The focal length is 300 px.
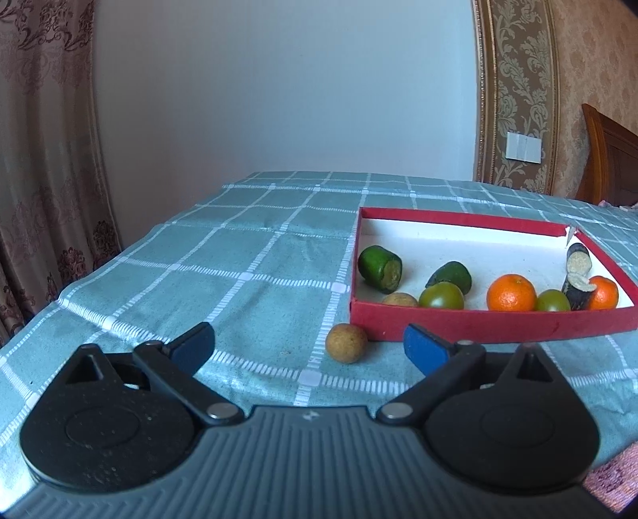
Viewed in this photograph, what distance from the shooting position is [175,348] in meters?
0.098

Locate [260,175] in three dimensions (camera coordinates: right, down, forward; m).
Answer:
(-0.125, -0.192, 0.715)

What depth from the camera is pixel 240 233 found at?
37.6 centimetres

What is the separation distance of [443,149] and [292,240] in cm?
71.3

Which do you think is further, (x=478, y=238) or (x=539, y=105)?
(x=539, y=105)

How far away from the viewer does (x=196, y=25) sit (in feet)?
2.182

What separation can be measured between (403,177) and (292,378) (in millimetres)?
605

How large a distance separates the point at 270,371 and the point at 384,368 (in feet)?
0.243

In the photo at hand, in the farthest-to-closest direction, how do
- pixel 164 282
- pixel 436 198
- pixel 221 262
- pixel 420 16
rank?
pixel 420 16 > pixel 436 198 > pixel 221 262 > pixel 164 282

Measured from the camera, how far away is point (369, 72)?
746 millimetres

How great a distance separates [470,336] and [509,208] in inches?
16.51

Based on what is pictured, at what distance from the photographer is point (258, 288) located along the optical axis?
0.871ft

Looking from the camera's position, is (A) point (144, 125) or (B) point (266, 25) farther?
(A) point (144, 125)

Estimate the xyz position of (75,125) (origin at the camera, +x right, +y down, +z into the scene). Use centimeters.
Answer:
(-77.1, -41.9, 67.7)

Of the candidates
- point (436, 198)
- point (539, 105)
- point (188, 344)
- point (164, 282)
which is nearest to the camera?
point (188, 344)

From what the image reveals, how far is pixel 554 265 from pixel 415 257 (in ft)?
0.627

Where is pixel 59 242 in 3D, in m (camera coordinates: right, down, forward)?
(-0.764, -0.034, 0.666)

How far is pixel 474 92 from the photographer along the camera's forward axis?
2.383 feet

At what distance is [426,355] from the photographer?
11.4cm

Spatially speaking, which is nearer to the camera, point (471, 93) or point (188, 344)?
point (188, 344)

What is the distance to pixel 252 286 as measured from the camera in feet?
0.883

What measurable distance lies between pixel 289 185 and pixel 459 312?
1.511 feet

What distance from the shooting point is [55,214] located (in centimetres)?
63.6
